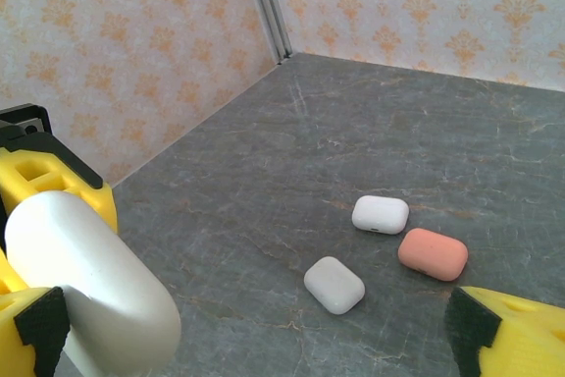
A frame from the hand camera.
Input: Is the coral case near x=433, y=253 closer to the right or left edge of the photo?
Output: right
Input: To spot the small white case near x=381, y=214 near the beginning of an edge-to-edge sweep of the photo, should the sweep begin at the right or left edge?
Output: right
